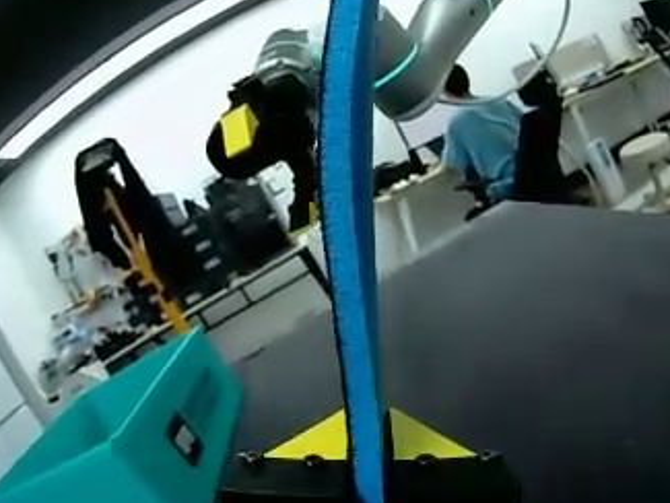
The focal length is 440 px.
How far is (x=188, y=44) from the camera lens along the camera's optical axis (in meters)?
2.97

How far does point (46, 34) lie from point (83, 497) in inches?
136.20

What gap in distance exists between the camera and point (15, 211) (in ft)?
9.93

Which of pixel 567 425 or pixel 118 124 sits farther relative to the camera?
pixel 118 124

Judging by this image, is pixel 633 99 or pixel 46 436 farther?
pixel 633 99

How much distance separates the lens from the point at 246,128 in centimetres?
31.3

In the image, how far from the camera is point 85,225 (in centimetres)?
221.5

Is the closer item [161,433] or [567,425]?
[567,425]

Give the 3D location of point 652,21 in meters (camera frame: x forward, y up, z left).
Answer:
(2.946, 2.248, -3.021)

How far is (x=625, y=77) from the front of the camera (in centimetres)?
261.9

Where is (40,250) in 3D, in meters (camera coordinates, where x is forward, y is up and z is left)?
(3.066, 0.001, 2.492)

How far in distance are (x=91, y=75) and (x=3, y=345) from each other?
6.813 ft

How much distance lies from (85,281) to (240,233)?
151.1 centimetres

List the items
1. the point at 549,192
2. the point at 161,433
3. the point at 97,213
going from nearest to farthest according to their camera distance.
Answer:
the point at 161,433, the point at 549,192, the point at 97,213

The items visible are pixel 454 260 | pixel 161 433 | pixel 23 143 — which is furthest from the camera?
pixel 23 143

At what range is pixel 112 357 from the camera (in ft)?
8.97

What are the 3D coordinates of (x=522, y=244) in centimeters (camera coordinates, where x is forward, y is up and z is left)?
(67.1, 1.1, -30.8)

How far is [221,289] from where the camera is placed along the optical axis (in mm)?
2697

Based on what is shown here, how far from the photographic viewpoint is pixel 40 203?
3.04 metres

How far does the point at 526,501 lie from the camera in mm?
231

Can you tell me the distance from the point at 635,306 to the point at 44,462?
0.80m

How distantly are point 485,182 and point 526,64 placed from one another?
5.129ft

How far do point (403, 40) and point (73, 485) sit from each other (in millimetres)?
663
